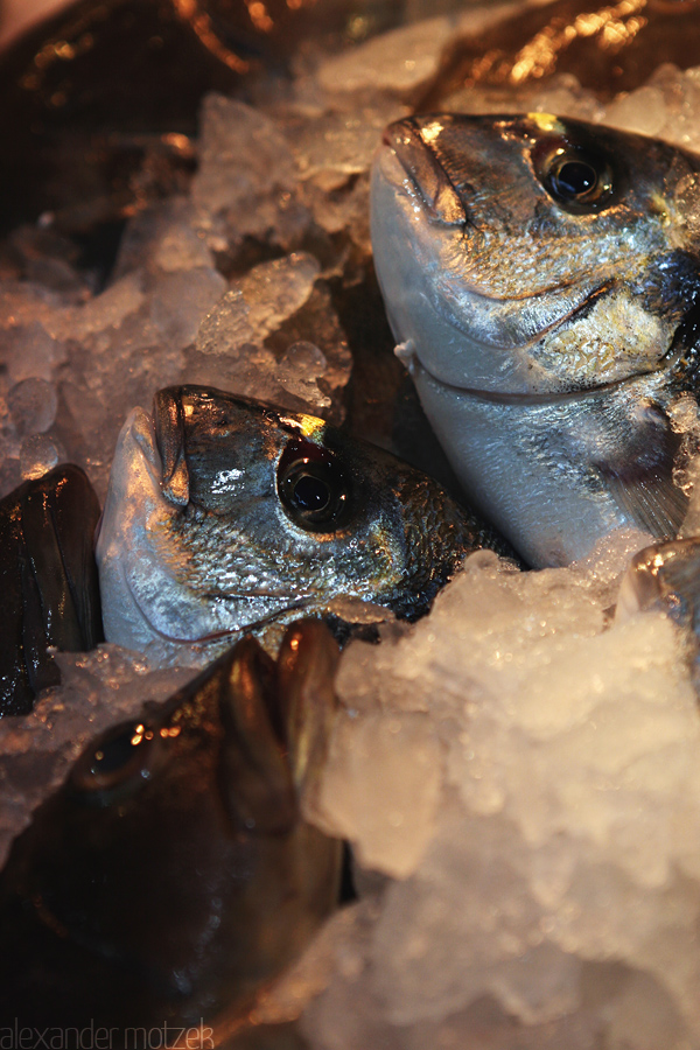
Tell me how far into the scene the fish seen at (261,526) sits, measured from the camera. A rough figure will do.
Looks like 172 millimetres.
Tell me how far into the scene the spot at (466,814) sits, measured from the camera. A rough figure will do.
Looks like 139 millimetres.
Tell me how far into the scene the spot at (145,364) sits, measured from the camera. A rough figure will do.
Looks like 222 millimetres.
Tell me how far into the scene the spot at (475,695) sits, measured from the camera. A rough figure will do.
Looks like 147 millimetres.
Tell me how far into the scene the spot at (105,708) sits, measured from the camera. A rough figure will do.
Looks like 165 millimetres.
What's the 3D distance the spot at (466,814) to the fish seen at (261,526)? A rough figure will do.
I get 67 millimetres.
